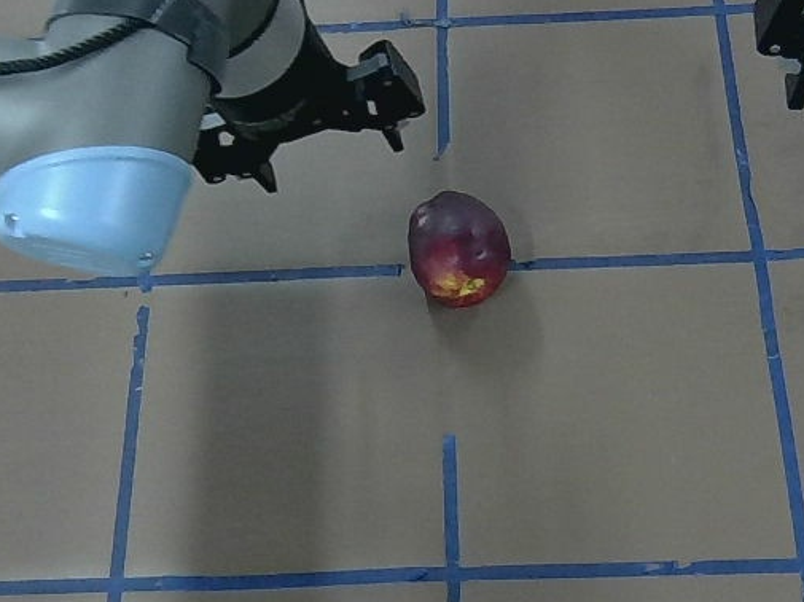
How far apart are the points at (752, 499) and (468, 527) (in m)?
0.204
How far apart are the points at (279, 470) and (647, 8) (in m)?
0.510
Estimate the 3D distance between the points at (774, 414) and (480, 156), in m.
0.310
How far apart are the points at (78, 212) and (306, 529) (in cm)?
41.3
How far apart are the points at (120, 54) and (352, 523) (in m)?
0.439
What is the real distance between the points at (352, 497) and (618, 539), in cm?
19.3
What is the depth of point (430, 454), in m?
0.824
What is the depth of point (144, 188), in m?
0.466
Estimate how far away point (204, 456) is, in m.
0.831
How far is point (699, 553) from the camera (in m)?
0.781
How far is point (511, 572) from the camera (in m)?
0.782
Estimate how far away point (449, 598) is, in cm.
77.6
